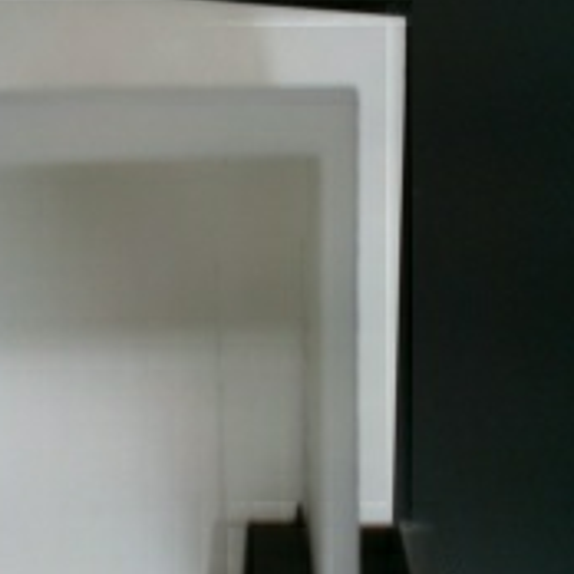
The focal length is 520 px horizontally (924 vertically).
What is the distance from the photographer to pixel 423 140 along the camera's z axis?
179 mm

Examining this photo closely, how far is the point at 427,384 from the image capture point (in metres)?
0.185

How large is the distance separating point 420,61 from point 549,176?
52mm

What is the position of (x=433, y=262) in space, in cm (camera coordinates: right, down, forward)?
(5.1, -0.5, 18.2)

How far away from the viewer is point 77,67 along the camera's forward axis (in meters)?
0.140

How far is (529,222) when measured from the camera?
185 mm

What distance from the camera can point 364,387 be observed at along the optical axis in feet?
0.500

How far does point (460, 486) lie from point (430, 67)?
0.085 m

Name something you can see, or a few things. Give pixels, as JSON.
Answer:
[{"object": "thin white wall", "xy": [334, 285]}]

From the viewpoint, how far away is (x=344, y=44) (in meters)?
0.148

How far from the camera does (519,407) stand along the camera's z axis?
0.188 metres

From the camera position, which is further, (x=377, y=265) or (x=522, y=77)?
(x=522, y=77)

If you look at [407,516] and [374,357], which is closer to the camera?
[374,357]

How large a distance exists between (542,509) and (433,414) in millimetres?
46

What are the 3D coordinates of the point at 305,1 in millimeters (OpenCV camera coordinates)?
(6, -53, 173)

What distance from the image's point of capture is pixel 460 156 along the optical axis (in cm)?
18.1
